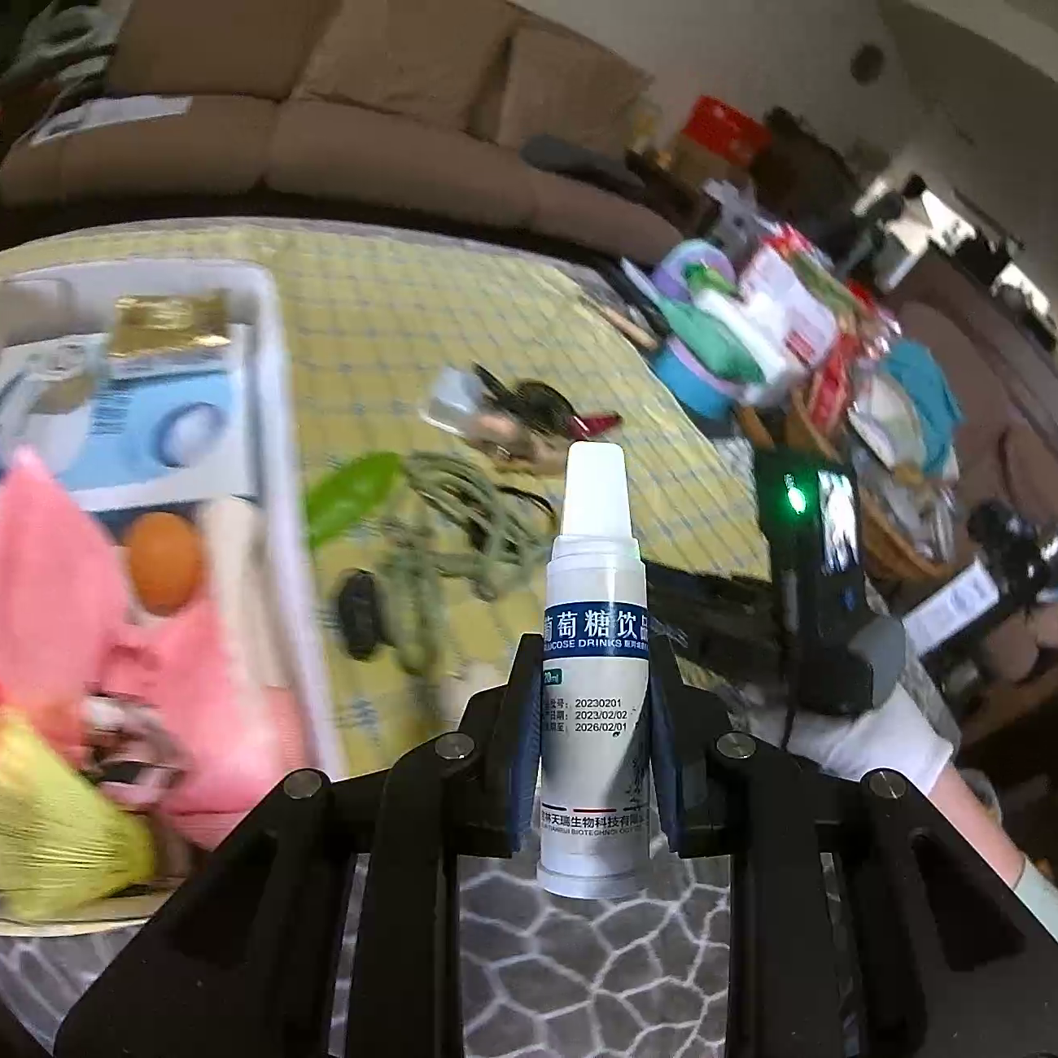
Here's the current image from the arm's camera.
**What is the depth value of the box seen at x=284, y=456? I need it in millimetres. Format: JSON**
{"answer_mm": 170}

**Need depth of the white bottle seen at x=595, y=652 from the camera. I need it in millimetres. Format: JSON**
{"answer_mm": 102}

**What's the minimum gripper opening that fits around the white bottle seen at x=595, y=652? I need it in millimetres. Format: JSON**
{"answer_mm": 23}

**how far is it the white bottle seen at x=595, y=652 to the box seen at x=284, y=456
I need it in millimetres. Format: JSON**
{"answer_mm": 149}

